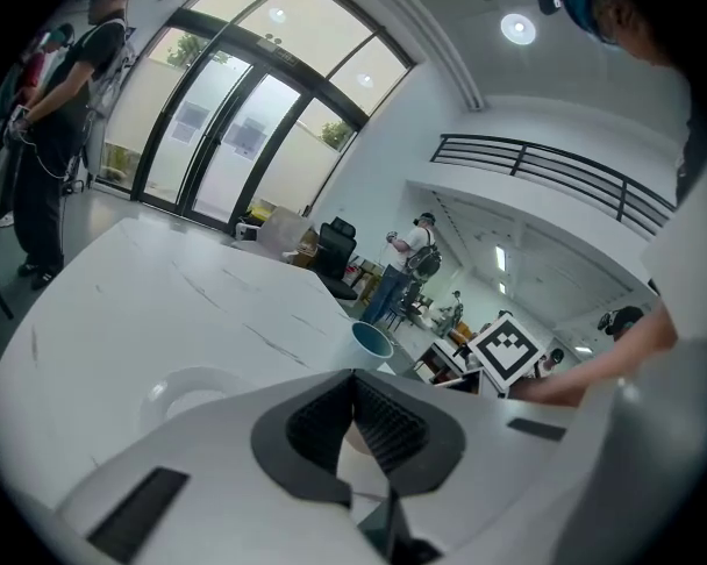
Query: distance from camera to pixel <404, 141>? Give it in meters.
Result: 2.531 meters
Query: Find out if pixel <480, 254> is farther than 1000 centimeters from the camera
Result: No
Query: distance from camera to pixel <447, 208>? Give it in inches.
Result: 142.1 inches
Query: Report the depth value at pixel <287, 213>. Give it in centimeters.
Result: 174.0 centimeters
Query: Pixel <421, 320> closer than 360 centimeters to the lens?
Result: No
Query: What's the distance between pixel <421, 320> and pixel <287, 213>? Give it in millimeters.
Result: 4167 millimeters
